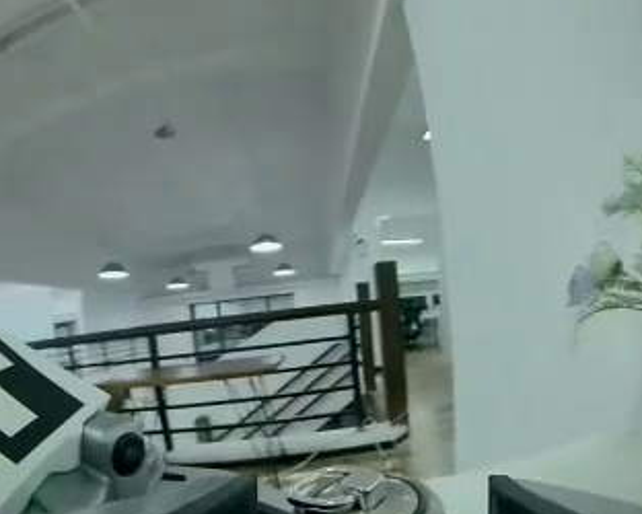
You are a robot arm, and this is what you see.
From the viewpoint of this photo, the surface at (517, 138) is 52.0 centimetres away.
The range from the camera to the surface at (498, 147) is 58.9 centimetres.
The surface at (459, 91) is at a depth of 74.4 centimetres.
